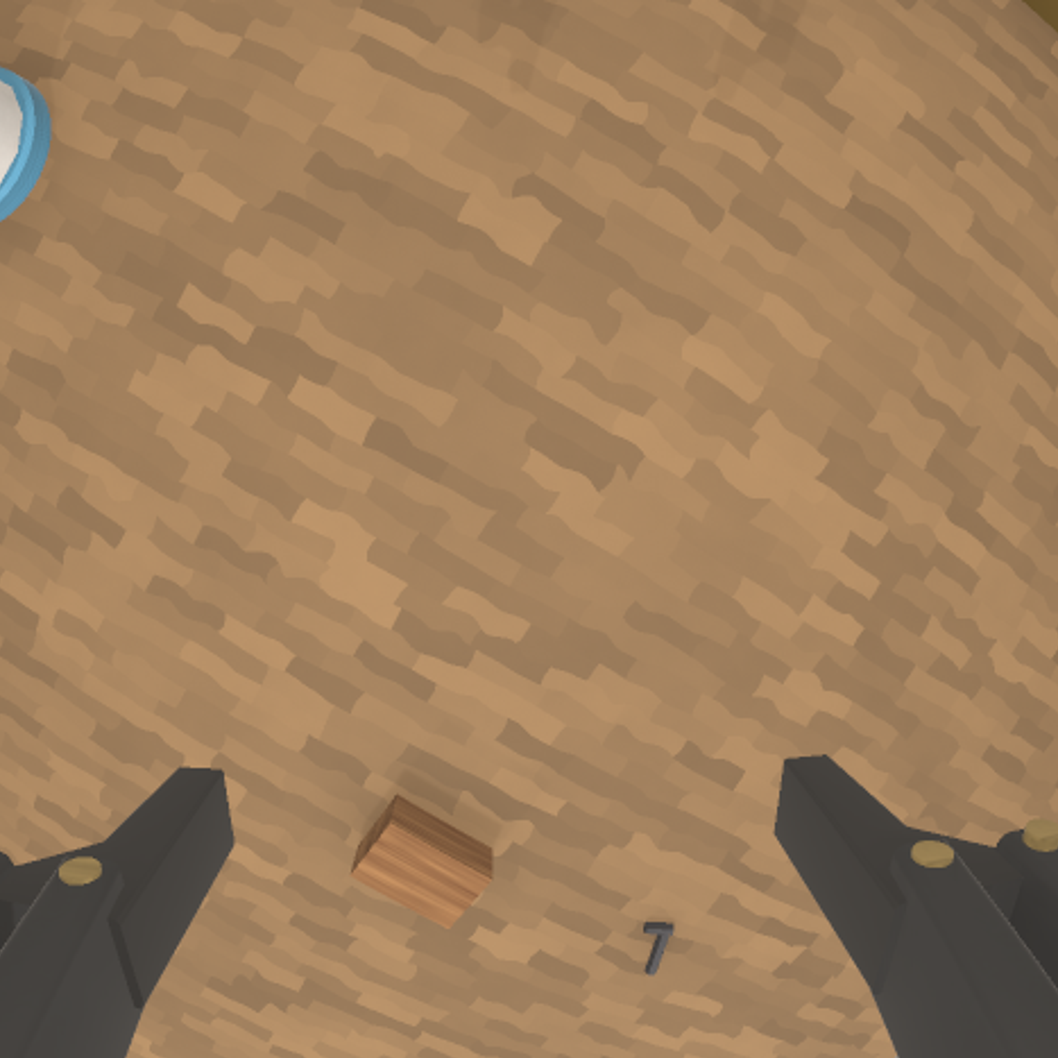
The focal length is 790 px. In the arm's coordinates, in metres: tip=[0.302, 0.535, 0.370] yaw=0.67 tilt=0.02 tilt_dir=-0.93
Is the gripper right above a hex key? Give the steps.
Hex key: at (658, 945)
Where the gripper would land: (494, 503)
Offset right in the image ≈ 0.090 m
Offset up in the image ≈ -0.258 m
Image right, in the arm's axes = (cos(yaw), sin(yaw)) = (cos(0.67), sin(0.67)) = (0.784, 0.621)
Image up, in the arm's axes = (-sin(yaw), cos(yaw)) = (-0.621, 0.784)
Move = offset right * image right + offset up * image up = 0.090 * (0.784, 0.621) + (-0.258) * (-0.621, 0.784) = (0.231, -0.146) m
New position = tip + move = (0.302, 0.535) + (0.231, -0.146) = (0.533, 0.389) m
Length of the move = sqrt(0.231^2 + (-0.146)^2) = 0.273 m
Lined up (within 0.02 m)? 0.273 >= 0.02, so no
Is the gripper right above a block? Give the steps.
Block: at (422, 862)
Where the gripper would land: (494, 503)
Offset right in the image ≈ -0.039 m
Offset up in the image ≈ -0.175 m
Image right, in the arm's axes = (cos(yaw), sin(yaw)) = (cos(0.67), sin(0.67)) = (0.784, 0.621)
Image up, in the arm's axes = (-sin(yaw), cos(yaw)) = (-0.621, 0.784)
Move = offset right * image right + offset up * image up = -0.039 * (0.784, 0.621) + (-0.175) * (-0.621, 0.784) = (0.078, -0.161) m
New position = tip + move = (0.302, 0.535) + (0.078, -0.161) = (0.380, 0.374) m
Length of the move = sqrt(0.078^2 + (-0.161)^2) = 0.179 m
Lined up (within 0.02 m)? 0.179 >= 0.02, so no
